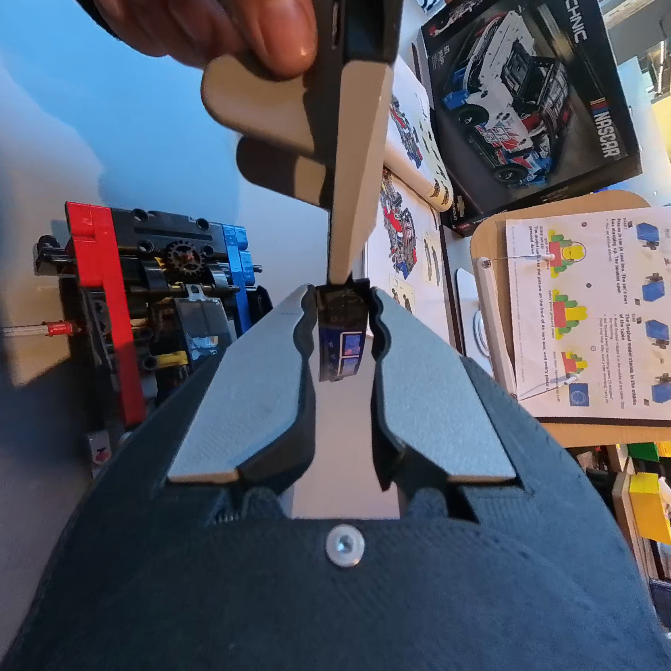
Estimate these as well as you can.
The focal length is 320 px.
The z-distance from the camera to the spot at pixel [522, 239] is 459 mm.
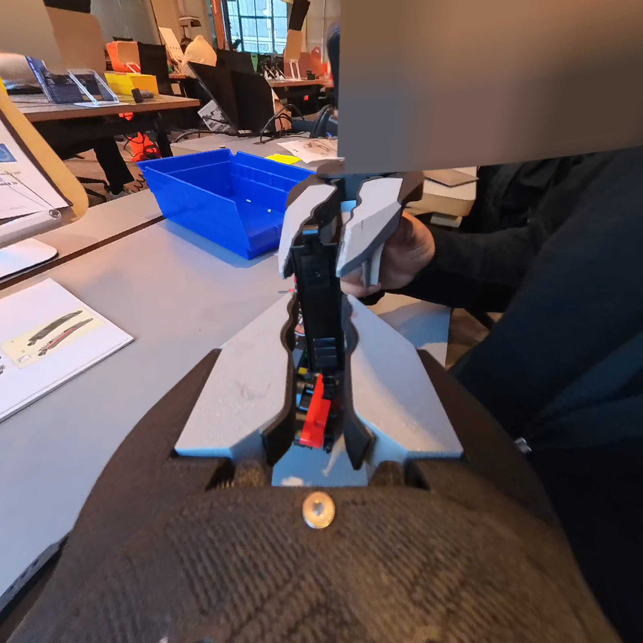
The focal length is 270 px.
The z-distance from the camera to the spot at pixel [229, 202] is 391 mm.
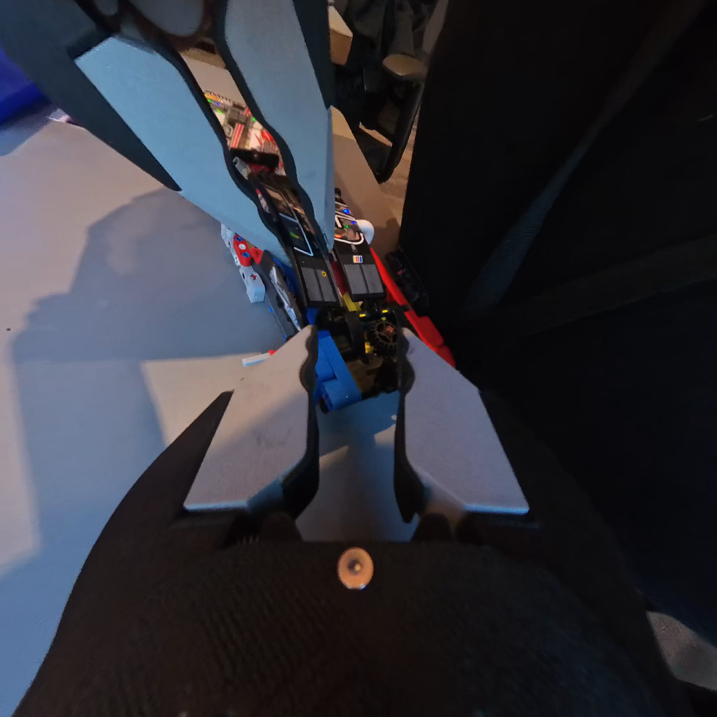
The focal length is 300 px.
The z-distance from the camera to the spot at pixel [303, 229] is 160 mm.
